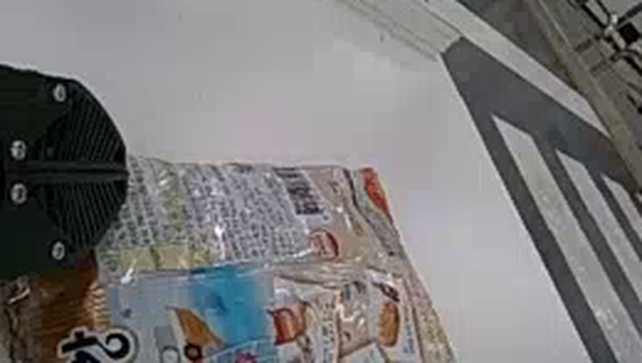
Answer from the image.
(1) Okay, how far behind the surface at (393, 181) does the surface at (621, 191) sit?
Solution: 4453 millimeters.
(2) Report the depth value at the surface at (638, 235).
Solution: 4431 millimeters.
(3) Of the surface at (448, 221) and the surface at (566, 300), which lies nearer to the camera?
Solution: The surface at (448, 221).
(4) I'd like the distance from the camera to the surface at (354, 102).
Solution: 462 millimeters.
